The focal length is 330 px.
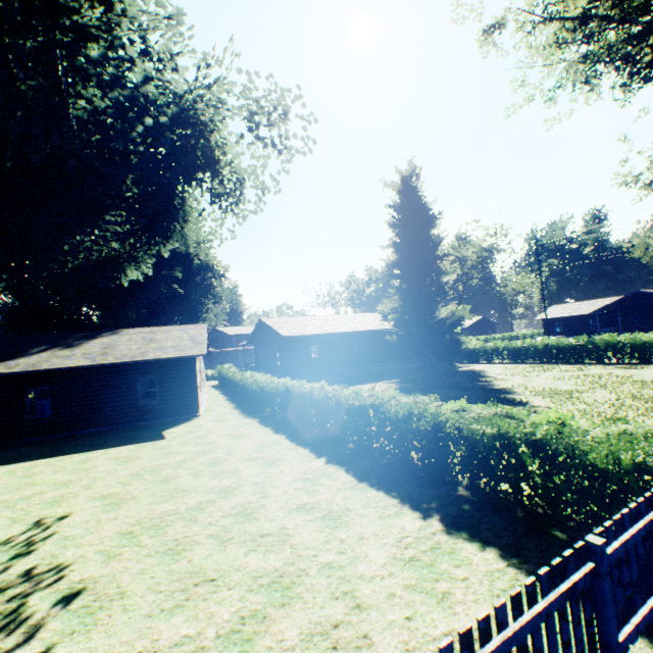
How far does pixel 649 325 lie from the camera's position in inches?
1784

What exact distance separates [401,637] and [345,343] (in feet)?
91.0

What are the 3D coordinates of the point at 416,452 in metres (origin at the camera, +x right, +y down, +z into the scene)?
(2.21, 3.08, 7.98)

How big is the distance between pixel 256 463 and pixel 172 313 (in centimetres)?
3468

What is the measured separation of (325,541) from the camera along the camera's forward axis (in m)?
5.77

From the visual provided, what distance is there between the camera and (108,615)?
14.9 feet

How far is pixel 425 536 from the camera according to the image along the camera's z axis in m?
5.64

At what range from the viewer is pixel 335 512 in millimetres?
6719

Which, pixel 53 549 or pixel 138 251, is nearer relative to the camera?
pixel 53 549

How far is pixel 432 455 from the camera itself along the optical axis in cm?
791

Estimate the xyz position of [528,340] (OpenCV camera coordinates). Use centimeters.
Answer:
(1925, 132, 3119)

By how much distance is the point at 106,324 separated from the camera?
3712 centimetres

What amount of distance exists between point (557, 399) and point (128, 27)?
65.6ft

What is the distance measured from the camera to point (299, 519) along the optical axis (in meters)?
6.57

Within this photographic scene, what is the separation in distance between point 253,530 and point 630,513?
5.82 m

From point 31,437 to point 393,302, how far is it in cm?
2844

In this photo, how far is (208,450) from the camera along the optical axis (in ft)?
39.4

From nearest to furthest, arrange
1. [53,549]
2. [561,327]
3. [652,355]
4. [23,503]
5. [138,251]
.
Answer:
[53,549] → [23,503] → [138,251] → [652,355] → [561,327]

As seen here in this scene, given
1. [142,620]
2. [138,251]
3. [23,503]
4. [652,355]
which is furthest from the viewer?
[652,355]

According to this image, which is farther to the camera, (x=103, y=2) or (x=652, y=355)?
(x=652, y=355)

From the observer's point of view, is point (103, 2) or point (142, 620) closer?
point (142, 620)

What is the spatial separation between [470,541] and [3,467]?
16.2m

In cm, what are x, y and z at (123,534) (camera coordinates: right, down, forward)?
(-413, 424, 666)
